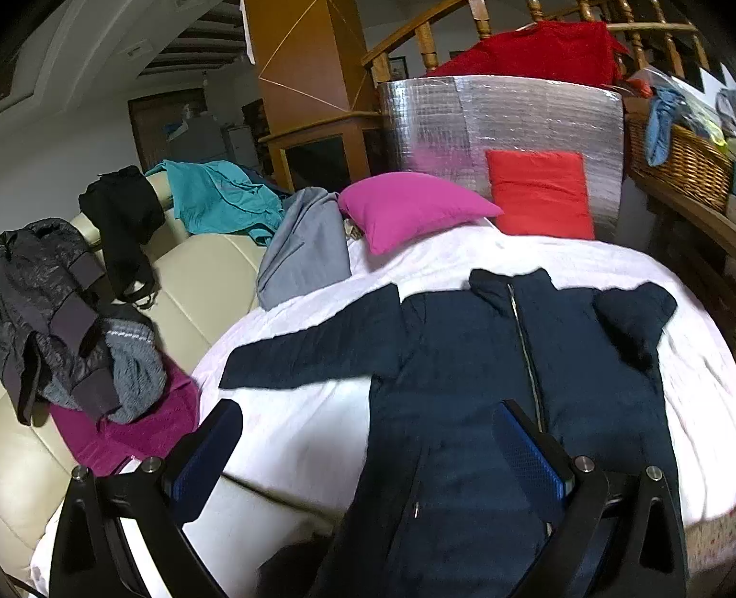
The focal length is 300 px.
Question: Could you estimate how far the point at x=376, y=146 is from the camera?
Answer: 1168 mm

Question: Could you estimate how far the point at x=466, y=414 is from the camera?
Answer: 376 mm

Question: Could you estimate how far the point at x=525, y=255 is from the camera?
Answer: 771 mm

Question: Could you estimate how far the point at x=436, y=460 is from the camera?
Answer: 328 mm

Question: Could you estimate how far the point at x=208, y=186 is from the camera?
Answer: 793 mm

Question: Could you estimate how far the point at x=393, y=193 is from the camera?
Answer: 825 mm

